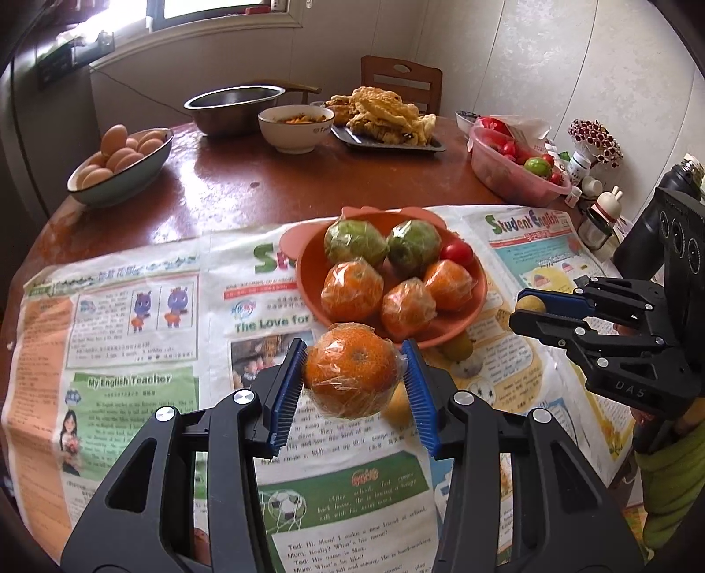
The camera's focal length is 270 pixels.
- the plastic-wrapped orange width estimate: 3.9cm
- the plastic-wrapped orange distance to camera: 9.6cm
